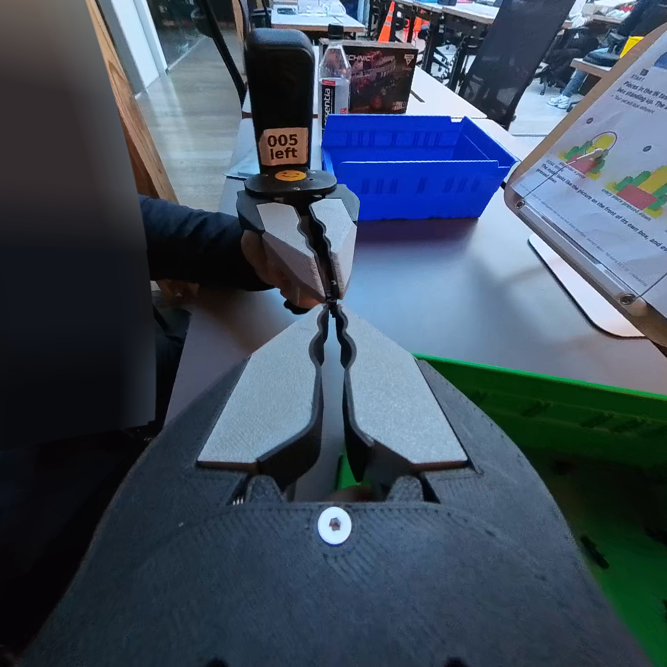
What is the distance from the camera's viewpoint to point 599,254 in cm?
32.7

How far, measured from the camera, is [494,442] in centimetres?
6.9

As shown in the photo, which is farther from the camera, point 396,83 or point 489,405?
point 396,83

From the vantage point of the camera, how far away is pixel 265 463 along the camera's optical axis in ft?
0.210

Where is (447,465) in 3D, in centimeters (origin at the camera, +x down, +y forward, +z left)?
(3.0, 6.4, -2.6)

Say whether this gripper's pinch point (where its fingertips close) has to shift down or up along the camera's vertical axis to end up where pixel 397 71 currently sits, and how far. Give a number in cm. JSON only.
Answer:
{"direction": "up", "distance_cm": 72.6}

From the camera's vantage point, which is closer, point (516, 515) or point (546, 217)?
point (516, 515)

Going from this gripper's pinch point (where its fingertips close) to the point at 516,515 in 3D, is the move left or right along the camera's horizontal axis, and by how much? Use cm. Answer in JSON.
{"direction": "right", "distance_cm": 3.7}

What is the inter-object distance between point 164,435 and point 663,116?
540 millimetres

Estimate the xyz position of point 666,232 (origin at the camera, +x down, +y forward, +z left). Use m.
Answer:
(-0.104, 0.289, -0.344)

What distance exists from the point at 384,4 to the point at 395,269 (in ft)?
23.995

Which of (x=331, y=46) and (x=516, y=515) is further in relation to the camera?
(x=331, y=46)

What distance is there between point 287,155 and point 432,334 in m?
0.252

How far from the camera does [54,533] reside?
27.0cm

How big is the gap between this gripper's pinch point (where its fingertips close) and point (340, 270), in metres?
0.022

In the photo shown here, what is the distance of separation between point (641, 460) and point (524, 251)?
0.331 meters

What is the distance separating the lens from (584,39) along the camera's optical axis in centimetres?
367.0

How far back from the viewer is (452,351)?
1.110 feet

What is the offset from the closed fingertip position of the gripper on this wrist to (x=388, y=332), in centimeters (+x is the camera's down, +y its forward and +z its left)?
(1.3, 20.0, -7.0)

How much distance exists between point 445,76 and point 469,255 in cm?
524.6

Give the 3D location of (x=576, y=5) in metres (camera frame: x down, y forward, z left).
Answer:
(-4.023, 3.435, -2.978)

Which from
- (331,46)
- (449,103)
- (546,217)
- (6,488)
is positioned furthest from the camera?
(449,103)

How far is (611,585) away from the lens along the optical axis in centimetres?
21.0

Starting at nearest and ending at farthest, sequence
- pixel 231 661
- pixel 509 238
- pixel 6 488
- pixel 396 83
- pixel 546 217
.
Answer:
pixel 231 661 < pixel 6 488 < pixel 546 217 < pixel 509 238 < pixel 396 83

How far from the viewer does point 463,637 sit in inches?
1.51

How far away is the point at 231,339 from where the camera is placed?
339 millimetres

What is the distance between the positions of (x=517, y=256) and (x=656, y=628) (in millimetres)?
428
